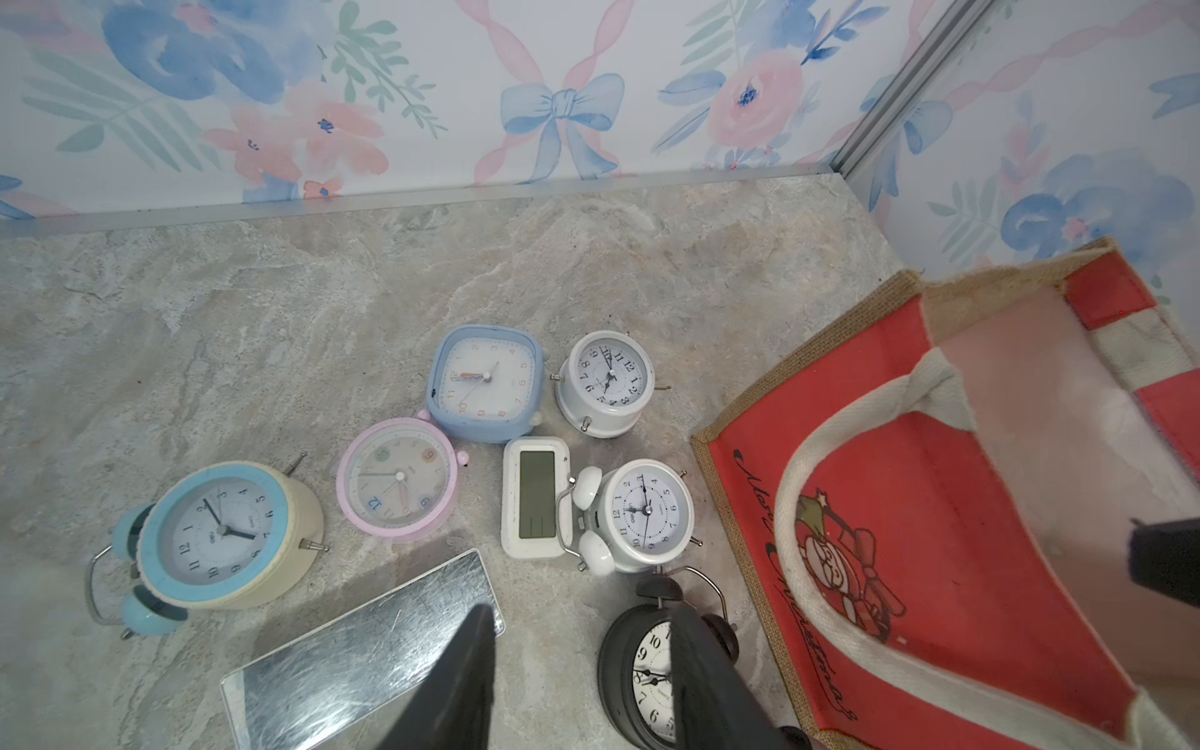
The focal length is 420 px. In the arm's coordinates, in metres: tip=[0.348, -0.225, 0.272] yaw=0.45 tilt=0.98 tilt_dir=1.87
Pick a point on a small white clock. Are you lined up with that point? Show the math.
Small white clock: at (606, 373)
Spot straight below the gripper: (516, 620)
Gap right in the image ~ 0.063 m
Gap up in the image ~ 0.185 m
Image right, in the arm's axes = (cos(yaw), sin(yaw)) = (cos(0.45), sin(0.45)) = (0.900, 0.435)
Image up, in the arm's axes = (-sin(yaw), cos(yaw)) = (-0.435, 0.900)
Move = gap right * image right + gap up * image up = 0.063 * (0.900, 0.435) + 0.185 * (-0.435, 0.900) = (-0.024, 0.194) m
Goal = tip + move = (0.348, -0.225) + (-0.024, 0.194) = (0.324, -0.031) m
Distance to move = sqrt((-0.024)**2 + 0.194**2) = 0.195 m
Lined up (within 0.02 m)? 0.195 >= 0.02, so no
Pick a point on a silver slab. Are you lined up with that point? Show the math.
Silver slab: at (327, 678)
Spot straight below the gripper: (516, 620)
Gap right in the image ~ -0.116 m
Gap up in the image ~ -0.031 m
Image right, in the arm's axes = (cos(yaw), sin(yaw)) = (cos(0.45), sin(0.45)) = (0.900, 0.435)
Image up, in the arm's axes = (-sin(yaw), cos(yaw)) = (-0.435, 0.900)
Move = gap right * image right + gap up * image up = -0.116 * (0.900, 0.435) + (-0.031) * (-0.435, 0.900) = (-0.091, -0.078) m
Goal = tip + move = (0.348, -0.225) + (-0.091, -0.078) = (0.257, -0.303) m
Distance to move = sqrt((-0.091)**2 + (-0.078)**2) = 0.120 m
Lined up (within 0.02 m)? 0.120 >= 0.02, so no
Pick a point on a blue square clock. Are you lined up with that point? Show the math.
Blue square clock: at (489, 370)
Spot straight below the gripper: (516, 620)
Gap right in the image ~ -0.040 m
Gap up in the image ~ 0.176 m
Image right, in the arm's axes = (cos(yaw), sin(yaw)) = (cos(0.45), sin(0.45)) = (0.900, 0.435)
Image up, in the arm's axes = (-sin(yaw), cos(yaw)) = (-0.435, 0.900)
Move = gap right * image right + gap up * image up = -0.040 * (0.900, 0.435) + 0.176 * (-0.435, 0.900) = (-0.113, 0.141) m
Goal = tip + move = (0.348, -0.225) + (-0.113, 0.141) = (0.235, -0.084) m
Distance to move = sqrt((-0.113)**2 + 0.141**2) = 0.181 m
Lined up (within 0.02 m)? 0.181 >= 0.02, so no
